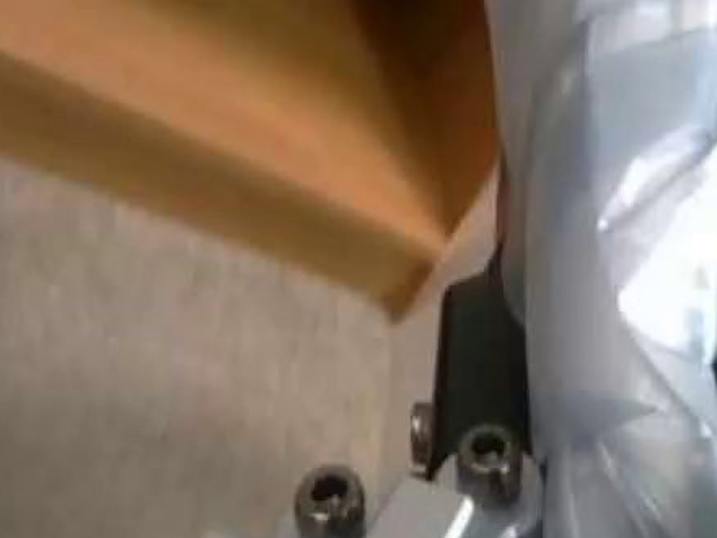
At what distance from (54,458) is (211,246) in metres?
0.149

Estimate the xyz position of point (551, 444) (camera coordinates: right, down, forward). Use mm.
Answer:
(23, 16, 94)

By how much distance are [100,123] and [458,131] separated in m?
0.251

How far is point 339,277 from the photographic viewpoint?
0.576m

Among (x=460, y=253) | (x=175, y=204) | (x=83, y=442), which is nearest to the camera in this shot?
(x=83, y=442)

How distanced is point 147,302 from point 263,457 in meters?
0.094

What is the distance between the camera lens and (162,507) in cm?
43.3

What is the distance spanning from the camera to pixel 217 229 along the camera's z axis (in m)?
0.529

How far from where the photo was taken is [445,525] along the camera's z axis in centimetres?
8.6

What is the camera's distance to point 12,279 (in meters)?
0.440

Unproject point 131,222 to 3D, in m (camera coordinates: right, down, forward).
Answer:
(-0.132, -0.021, 0.500)

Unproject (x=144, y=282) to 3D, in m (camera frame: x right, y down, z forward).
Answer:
(-0.121, 0.006, 0.486)

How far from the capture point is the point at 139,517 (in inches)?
16.67

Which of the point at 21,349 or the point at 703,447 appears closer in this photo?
the point at 703,447

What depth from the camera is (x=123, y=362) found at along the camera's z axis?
45.7 centimetres

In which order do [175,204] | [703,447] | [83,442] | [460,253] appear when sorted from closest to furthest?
1. [703,447]
2. [83,442]
3. [175,204]
4. [460,253]

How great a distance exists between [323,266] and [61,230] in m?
0.169

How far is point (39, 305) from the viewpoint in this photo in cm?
44.3

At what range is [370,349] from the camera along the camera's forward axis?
57.6 centimetres

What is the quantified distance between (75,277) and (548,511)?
0.409m

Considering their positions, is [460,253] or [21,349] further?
[460,253]

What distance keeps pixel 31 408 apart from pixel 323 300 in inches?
7.99

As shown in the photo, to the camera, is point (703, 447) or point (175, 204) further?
point (175, 204)
